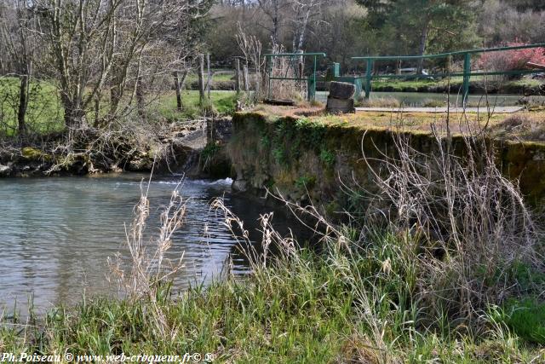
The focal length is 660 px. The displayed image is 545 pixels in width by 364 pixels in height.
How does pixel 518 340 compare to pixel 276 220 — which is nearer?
pixel 518 340

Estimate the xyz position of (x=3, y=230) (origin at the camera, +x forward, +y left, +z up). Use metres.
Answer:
(11.68, 4.76, -0.86)

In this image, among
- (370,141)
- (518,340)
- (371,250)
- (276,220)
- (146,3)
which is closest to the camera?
(518,340)

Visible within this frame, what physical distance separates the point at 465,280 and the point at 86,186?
1407 centimetres

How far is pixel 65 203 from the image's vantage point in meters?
15.0

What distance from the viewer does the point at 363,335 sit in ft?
15.9

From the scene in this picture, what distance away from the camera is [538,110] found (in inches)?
436

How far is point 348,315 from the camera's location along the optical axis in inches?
225

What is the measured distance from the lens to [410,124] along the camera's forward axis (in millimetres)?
10617

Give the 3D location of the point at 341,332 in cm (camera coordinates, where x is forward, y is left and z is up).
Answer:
(531, -55, -121)

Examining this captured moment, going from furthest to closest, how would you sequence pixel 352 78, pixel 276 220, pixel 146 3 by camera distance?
1. pixel 146 3
2. pixel 352 78
3. pixel 276 220

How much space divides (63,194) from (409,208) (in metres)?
11.8

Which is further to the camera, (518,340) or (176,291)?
(176,291)

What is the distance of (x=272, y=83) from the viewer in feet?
62.6

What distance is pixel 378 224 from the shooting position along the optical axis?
8852mm

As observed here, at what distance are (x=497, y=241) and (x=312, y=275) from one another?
68.7 inches

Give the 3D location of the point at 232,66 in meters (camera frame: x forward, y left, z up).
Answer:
(40.59, 2.44, 7.13)

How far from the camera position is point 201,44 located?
28.0m

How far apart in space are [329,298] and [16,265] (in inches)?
204

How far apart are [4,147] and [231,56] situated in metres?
21.7

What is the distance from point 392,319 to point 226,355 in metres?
1.47

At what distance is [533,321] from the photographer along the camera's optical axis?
199 inches

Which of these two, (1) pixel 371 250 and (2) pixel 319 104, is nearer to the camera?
(1) pixel 371 250
